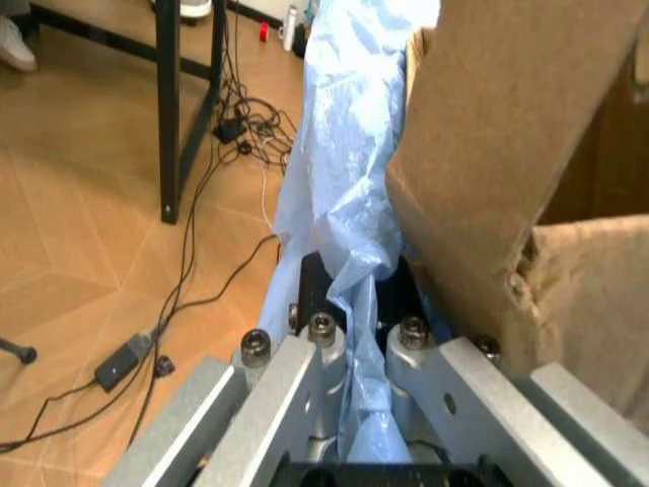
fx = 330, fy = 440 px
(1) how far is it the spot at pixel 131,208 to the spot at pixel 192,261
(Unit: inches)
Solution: ~11.5 inches
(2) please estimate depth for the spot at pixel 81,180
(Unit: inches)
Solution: ~48.4 inches
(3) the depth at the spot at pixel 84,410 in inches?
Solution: ~33.0 inches
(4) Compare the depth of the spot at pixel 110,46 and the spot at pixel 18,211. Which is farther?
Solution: the spot at pixel 110,46
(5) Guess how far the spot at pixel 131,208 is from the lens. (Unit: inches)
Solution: ~48.4 inches
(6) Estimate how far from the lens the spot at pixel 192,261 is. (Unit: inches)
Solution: ~46.6 inches
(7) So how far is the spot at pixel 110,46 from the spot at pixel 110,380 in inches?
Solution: ~52.6 inches
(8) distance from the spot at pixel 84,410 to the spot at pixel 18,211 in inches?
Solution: ~24.4 inches
